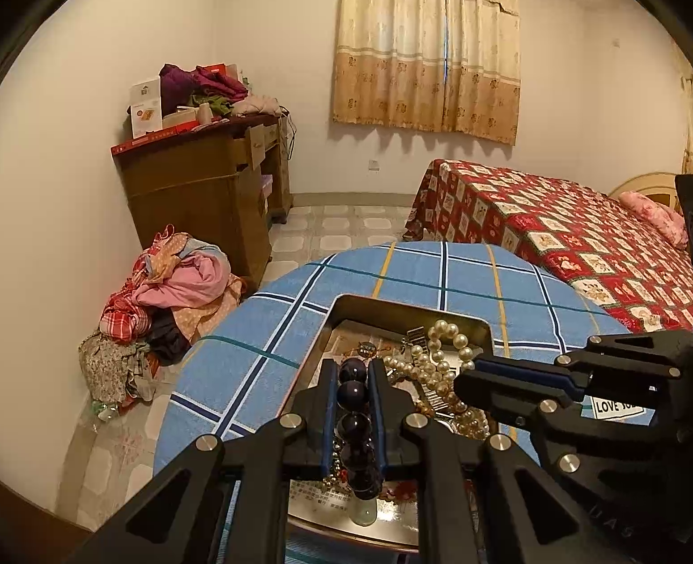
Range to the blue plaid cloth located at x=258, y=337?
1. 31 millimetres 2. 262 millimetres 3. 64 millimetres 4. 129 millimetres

2

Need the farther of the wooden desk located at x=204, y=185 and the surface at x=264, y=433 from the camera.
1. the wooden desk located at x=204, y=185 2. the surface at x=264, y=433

1

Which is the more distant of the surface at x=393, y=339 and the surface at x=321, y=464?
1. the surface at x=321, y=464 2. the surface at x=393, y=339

2

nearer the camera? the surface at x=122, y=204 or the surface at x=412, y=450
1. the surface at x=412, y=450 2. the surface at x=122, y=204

1

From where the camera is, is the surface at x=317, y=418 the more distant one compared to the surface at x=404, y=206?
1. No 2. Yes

1

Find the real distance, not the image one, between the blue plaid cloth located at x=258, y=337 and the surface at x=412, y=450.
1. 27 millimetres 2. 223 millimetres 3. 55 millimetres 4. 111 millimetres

2

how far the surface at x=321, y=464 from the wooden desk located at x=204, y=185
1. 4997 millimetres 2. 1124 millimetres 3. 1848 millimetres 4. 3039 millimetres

2

